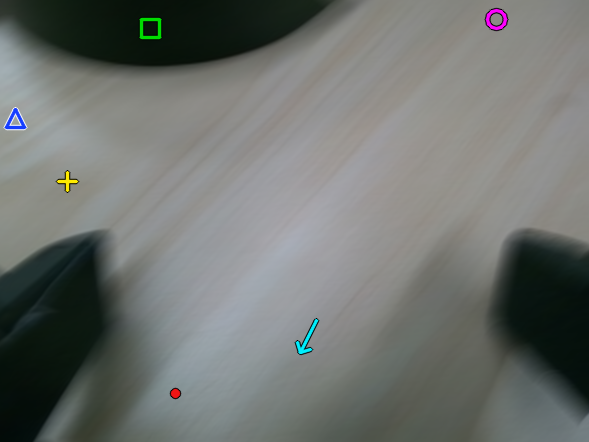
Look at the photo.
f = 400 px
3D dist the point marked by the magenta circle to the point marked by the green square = 12.6cm
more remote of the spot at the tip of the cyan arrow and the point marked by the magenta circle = the point marked by the magenta circle
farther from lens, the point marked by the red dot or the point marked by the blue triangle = the point marked by the blue triangle
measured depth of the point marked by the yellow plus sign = 11.4cm
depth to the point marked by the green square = 12.2cm
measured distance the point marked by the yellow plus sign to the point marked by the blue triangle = 3.3cm
